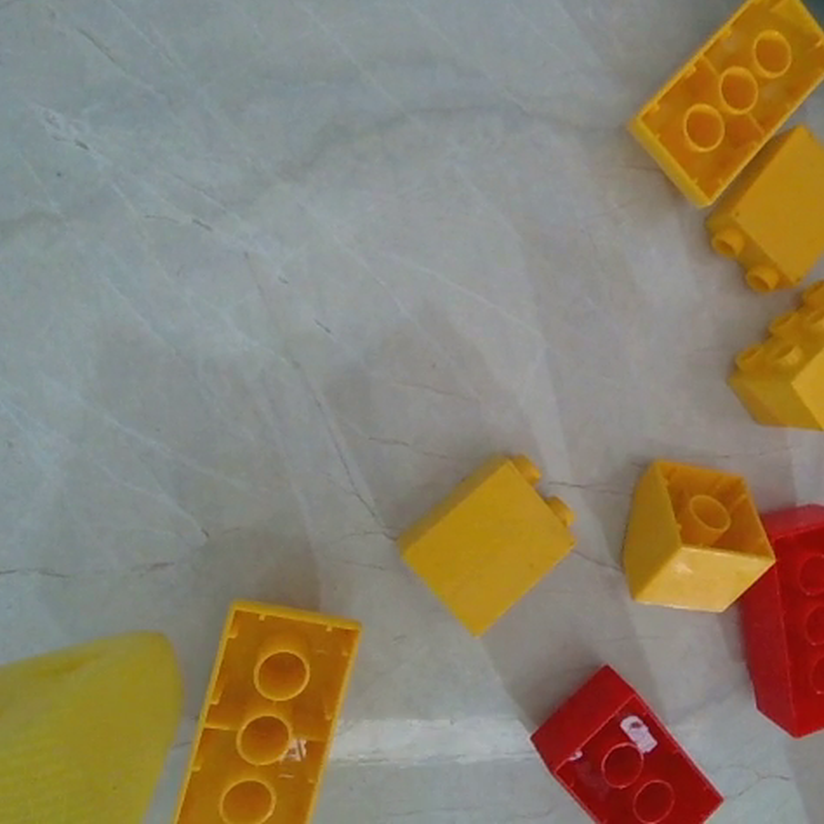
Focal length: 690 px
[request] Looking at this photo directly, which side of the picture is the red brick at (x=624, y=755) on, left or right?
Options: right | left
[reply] right
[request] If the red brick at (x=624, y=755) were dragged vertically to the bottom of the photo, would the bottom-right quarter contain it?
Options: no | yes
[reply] yes
